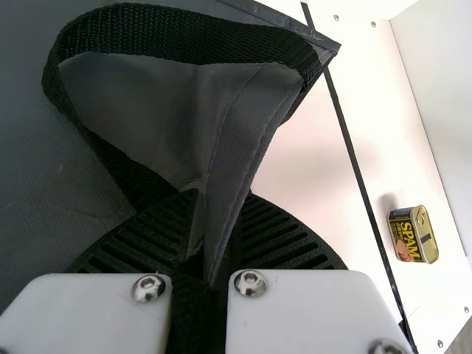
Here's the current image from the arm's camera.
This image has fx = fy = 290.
Question: How much jaw opening does the SPAM tin at (411, 234) require?
A: 2.3 cm
B: 4.0 cm
C: 6.9 cm
Answer: C

